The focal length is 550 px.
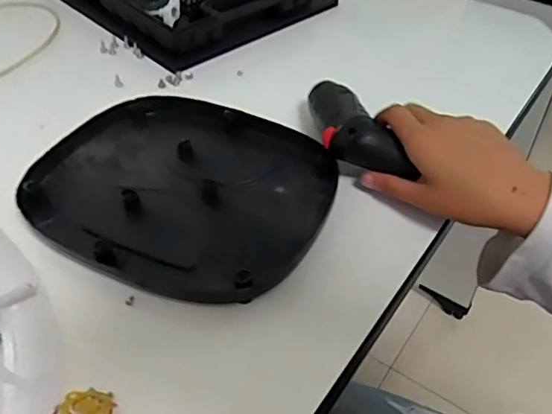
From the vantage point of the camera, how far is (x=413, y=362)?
112.5 cm

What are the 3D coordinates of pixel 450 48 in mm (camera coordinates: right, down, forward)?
(240, -218, 742)

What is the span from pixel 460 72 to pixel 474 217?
0.49 m

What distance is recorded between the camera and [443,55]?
2.478ft

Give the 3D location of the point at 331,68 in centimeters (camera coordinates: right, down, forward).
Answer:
(8.1, -19.9, 78.5)

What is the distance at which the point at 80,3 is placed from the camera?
663 millimetres

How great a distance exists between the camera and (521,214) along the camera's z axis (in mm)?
355

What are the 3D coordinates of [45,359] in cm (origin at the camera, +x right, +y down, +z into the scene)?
(-13.5, 8.9, 33.0)

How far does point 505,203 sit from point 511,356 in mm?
852

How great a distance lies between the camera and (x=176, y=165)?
453mm

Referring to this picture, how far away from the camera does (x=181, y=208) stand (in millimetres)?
422

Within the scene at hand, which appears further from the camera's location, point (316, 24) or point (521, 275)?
point (316, 24)

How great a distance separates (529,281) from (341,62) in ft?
1.58

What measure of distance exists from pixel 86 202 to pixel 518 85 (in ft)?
2.20

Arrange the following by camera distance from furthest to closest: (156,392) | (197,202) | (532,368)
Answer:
(532,368) > (197,202) > (156,392)

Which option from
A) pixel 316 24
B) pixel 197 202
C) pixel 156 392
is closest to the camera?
pixel 156 392

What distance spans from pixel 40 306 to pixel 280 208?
0.582 feet

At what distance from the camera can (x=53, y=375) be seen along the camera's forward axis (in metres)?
0.33

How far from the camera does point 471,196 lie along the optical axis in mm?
365

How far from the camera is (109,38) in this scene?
0.61 metres

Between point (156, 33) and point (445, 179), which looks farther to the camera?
point (156, 33)

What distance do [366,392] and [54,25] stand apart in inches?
21.34

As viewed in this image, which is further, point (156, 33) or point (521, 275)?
point (156, 33)
